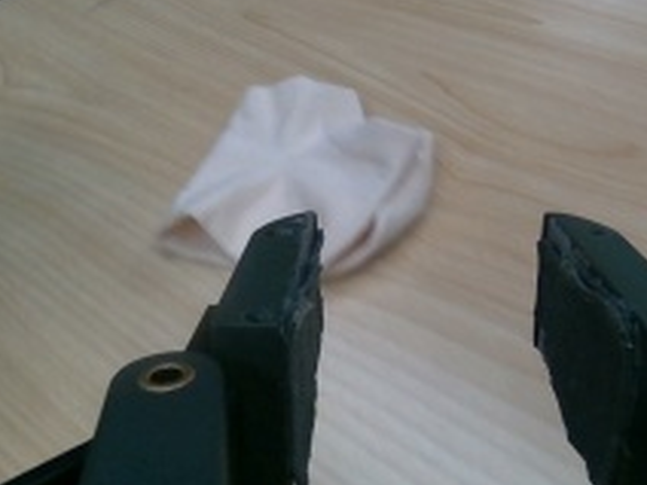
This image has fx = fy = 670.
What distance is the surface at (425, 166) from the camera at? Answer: 23.7 cm.
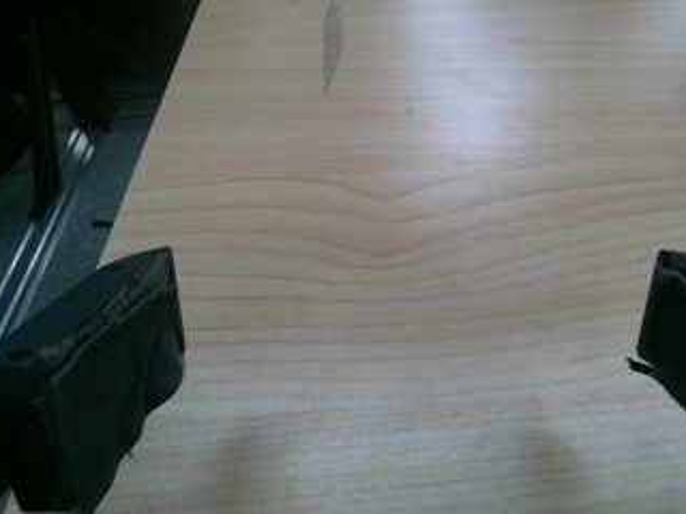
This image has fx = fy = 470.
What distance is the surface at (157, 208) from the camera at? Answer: 16.1 cm.
